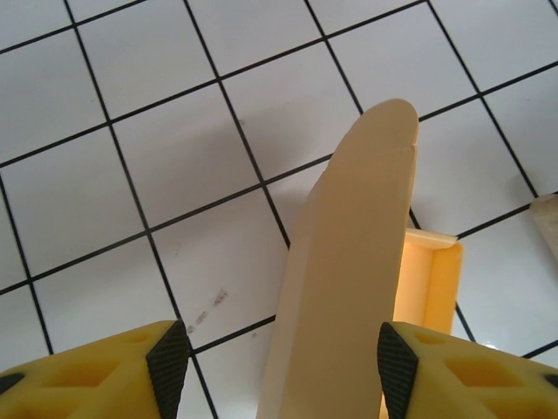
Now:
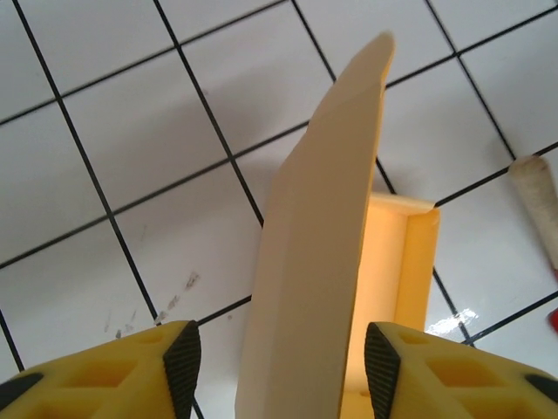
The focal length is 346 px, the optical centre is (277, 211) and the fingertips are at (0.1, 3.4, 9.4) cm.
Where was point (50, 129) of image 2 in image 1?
[99, 151]
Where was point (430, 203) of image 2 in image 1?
[452, 238]
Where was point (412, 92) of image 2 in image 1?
[437, 128]
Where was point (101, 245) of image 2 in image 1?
[137, 260]
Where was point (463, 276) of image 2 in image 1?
[485, 309]
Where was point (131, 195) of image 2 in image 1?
[169, 214]
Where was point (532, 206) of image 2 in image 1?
[554, 243]
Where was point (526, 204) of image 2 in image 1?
[548, 241]
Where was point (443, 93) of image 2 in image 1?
[466, 131]
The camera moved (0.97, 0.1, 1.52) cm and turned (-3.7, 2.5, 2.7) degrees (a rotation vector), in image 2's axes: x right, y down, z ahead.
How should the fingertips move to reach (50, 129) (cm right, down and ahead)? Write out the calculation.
Match in image 1: (99, 151)
Lens distortion: small
With the camera's turn undone = (99, 151) rotated by (3.7, -2.5, -2.7) degrees = (74, 135)
Parallax in x = 74 - 50 = 24 px
Pixels from centre = 74 - 277 = -203 px
Depth = (focal length × move right - pixels from centre × move ahead) / parallax = (346 × 0.97 - (-203) × 1.52) / 24 = (335.62 - (-308.56)) / 24 = 644.18 / 24 = 26.8 cm
Right of the camera ≈ -17.8 cm
Down from the camera ≈ -6.4 cm
From the fingertips = (right, down, depth) - fingertips = (-17.8, -6.4, 26.8) - (0.1, 3.4, 9.4) = (-17.9, -9.8, 17.4) cm
If I closed now, would that point be between the fingertips? no
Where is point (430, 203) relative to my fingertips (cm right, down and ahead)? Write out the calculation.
Match in image 1: (452, 238)
Lens distortion: small
With the camera's turn undone = (452, 238) rotated by (3.7, -2.5, -2.7) degrees = (434, 208)
Parallax in y = 208 - 203 = 5 px, too small to triangulate
Depth by eye ≈ 22.0 cm
Right of the camera = (x - centre x) × depth / focal length = (430 - 277) × 22.0 / 346 = 9.7 cm
Down from the camera = (y - centre y) × depth / focal length = (203 - 211) × 22.0 / 346 = -0.5 cm
From the fingertips = (right, down, depth) - fingertips = (9.7, -0.5, 22.0) - (0.1, 3.4, 9.4) = (9.6, -3.9, 12.6) cm
If I closed now, would that point be between the fingertips? no
